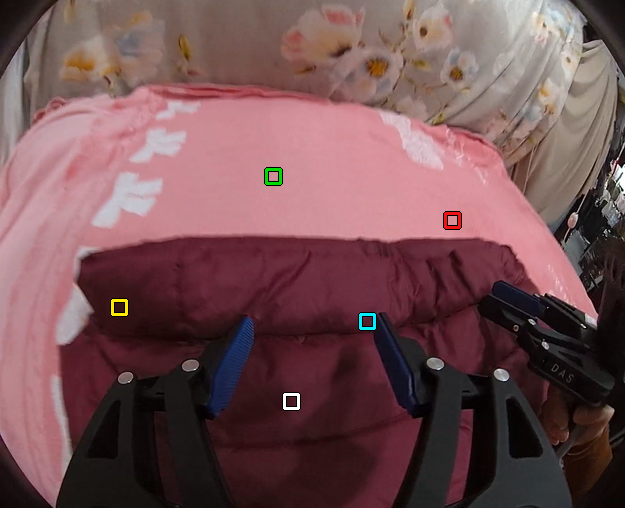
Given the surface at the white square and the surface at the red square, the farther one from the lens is the surface at the red square.
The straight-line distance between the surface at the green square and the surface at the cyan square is 0.27 m.
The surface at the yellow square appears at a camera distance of 0.10 m.
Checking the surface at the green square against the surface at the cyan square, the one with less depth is the surface at the cyan square.
